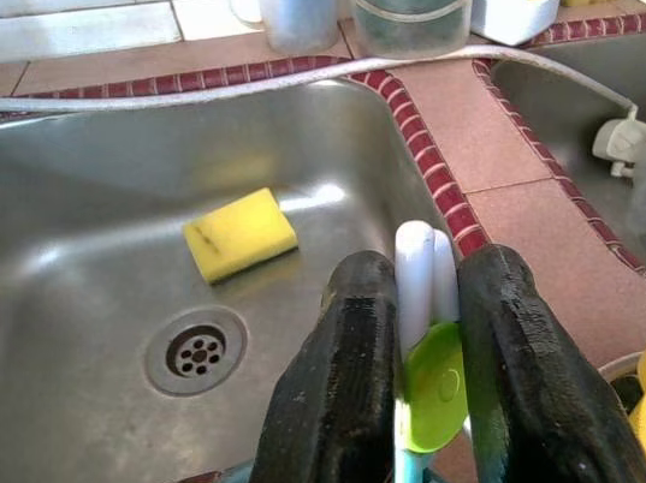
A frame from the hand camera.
**Question:** In this image, is the yellow sponge near column 247, row 231 narrower than 6 inches?
**Answer:** yes

